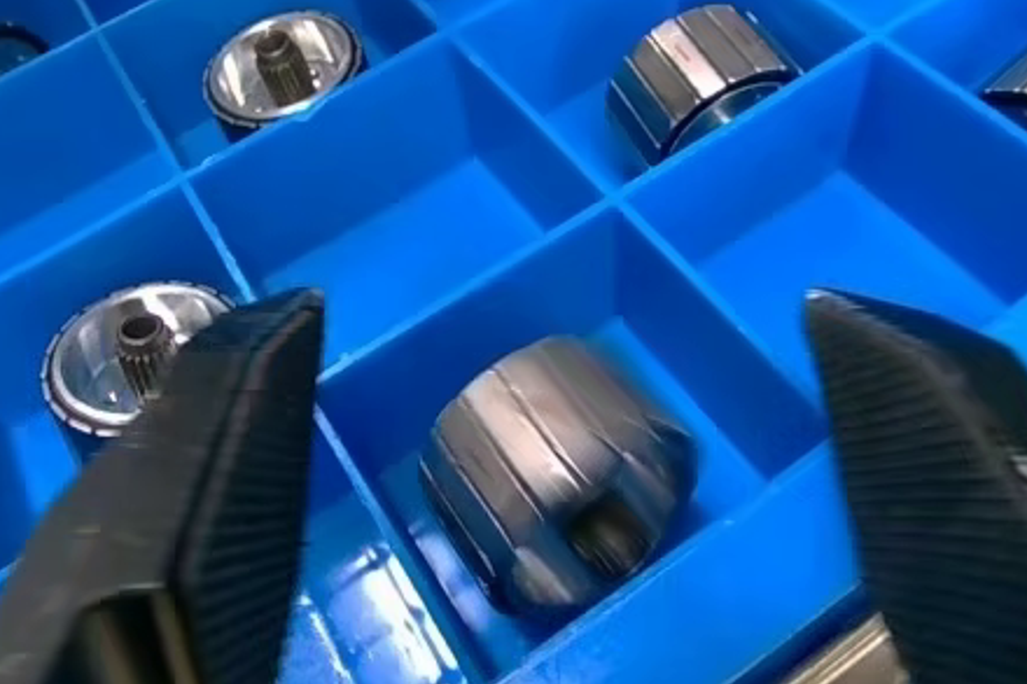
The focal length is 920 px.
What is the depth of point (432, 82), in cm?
16.6
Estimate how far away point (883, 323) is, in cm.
8.8
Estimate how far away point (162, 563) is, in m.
0.061
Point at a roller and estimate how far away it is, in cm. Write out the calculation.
Position in the image: (556, 477)
Edges: (458, 549), (649, 402)
Apparent span = √((649 - 458)² + (549 - 402)²) = 241 px
Actual span ≈ 3.2 cm
Distance = focal length × actual span / apparent span = 920 × 3.2 / 241 = 12.2 cm
